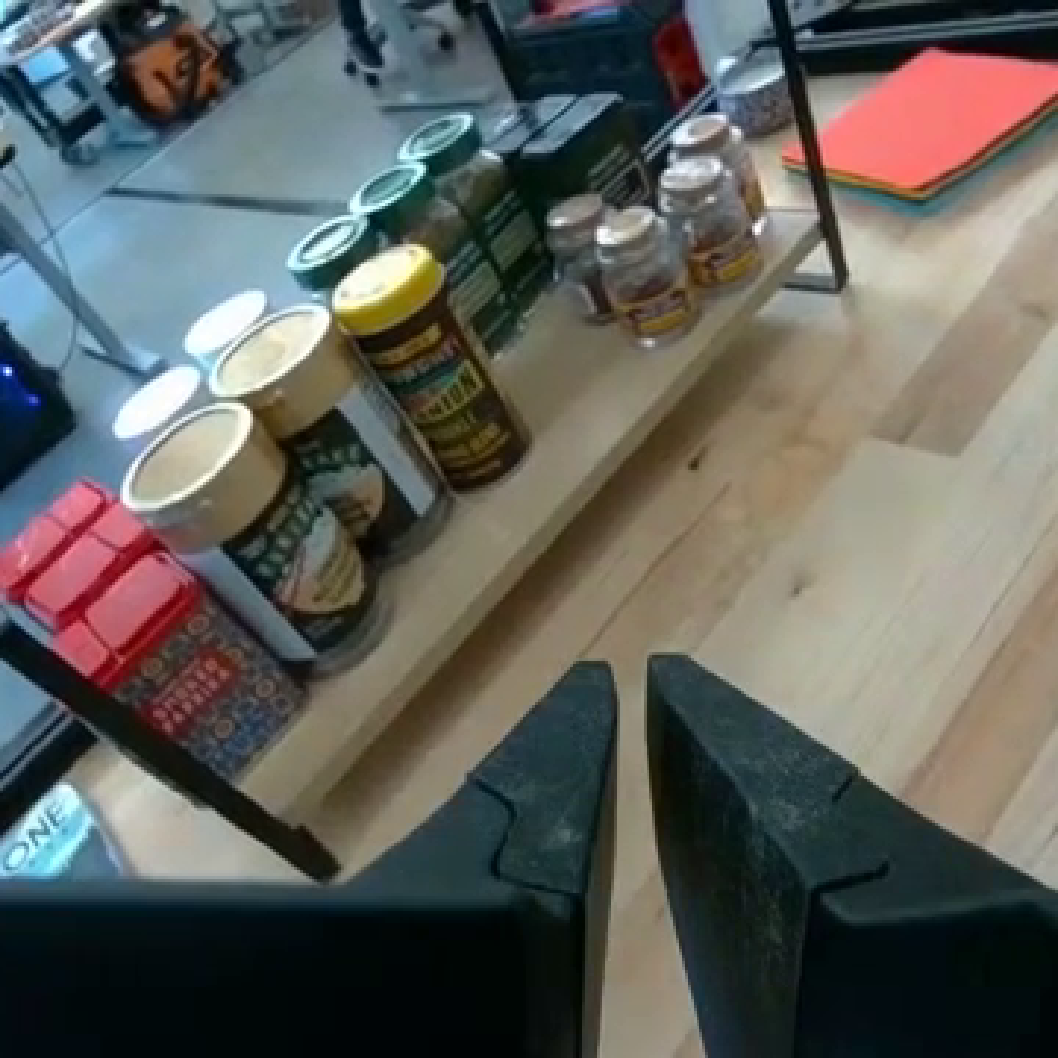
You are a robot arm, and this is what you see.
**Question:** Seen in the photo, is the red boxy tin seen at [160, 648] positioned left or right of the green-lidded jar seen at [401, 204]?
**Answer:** Left.

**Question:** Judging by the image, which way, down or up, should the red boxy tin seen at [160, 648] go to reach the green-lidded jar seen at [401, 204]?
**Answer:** Up.

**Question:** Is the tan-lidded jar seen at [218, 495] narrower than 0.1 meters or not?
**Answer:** Yes.

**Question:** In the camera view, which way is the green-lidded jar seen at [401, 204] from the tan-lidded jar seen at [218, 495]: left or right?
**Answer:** Right.

